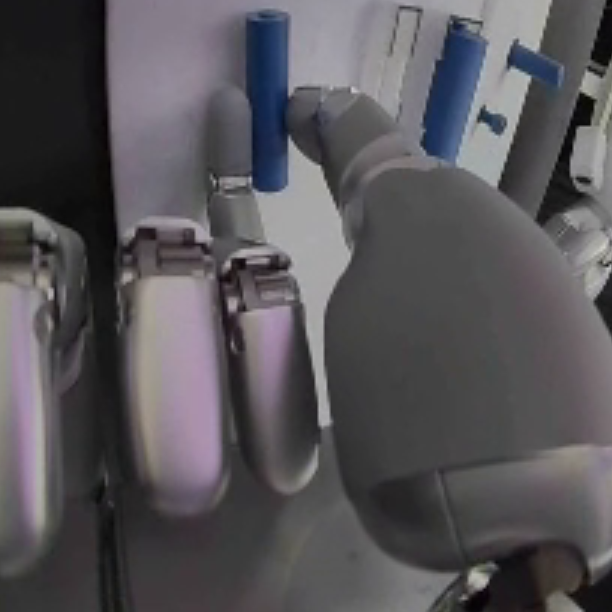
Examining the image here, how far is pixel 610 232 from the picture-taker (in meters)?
0.35

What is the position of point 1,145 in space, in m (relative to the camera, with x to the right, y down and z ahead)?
(-0.081, -0.030, 0.086)

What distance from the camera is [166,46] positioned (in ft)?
0.33

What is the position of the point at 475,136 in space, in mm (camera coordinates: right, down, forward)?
(131, -101, 280)

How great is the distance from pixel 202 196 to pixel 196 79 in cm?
3.4

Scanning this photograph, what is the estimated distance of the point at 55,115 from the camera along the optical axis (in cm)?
9.3

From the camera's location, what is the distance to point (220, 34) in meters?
0.11

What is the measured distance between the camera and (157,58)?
101mm

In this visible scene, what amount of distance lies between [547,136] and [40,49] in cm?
59.9

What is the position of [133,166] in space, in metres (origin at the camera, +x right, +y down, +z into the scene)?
(-0.053, -0.032, 0.113)

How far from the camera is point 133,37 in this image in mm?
93

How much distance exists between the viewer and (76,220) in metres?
0.11

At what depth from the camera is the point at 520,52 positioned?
24.9 centimetres

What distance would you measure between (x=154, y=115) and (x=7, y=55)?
45 millimetres

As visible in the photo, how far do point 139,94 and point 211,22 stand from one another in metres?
0.03

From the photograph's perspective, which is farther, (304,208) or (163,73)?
(304,208)

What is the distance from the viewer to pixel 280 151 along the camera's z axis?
13.5 centimetres

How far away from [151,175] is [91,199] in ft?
0.07

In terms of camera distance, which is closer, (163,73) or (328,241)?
(163,73)

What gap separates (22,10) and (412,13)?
0.15 meters
